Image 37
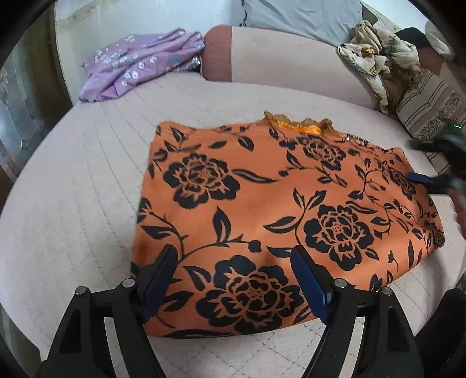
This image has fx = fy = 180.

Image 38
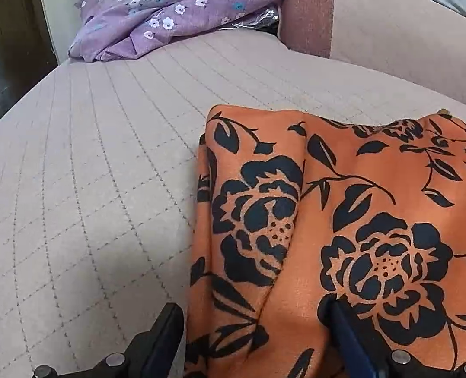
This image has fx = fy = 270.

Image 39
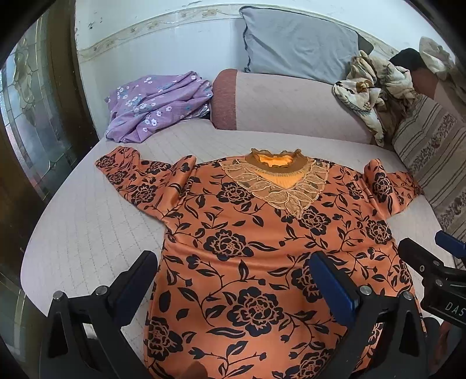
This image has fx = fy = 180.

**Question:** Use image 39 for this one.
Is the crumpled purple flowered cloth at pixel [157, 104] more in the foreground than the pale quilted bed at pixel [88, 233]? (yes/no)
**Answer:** no

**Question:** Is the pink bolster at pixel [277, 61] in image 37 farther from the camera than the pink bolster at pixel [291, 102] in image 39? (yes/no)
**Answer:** no

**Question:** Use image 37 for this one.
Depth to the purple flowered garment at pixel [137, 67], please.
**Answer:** 35.4 cm

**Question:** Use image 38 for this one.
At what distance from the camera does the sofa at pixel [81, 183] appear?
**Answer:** 18.5 cm

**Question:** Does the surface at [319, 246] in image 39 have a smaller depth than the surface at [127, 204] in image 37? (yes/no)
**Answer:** no

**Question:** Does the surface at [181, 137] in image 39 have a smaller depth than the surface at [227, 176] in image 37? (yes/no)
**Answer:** no

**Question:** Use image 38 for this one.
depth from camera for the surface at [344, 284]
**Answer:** 9.6 cm

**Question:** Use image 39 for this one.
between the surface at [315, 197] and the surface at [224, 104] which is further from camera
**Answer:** the surface at [224, 104]

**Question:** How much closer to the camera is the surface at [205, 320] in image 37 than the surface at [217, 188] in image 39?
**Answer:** 25.9 cm

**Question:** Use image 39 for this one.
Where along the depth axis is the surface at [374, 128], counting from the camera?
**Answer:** 51.4 cm

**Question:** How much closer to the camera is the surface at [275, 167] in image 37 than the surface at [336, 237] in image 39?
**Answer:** 8.7 cm

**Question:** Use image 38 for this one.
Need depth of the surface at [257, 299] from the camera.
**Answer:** 9.2 cm

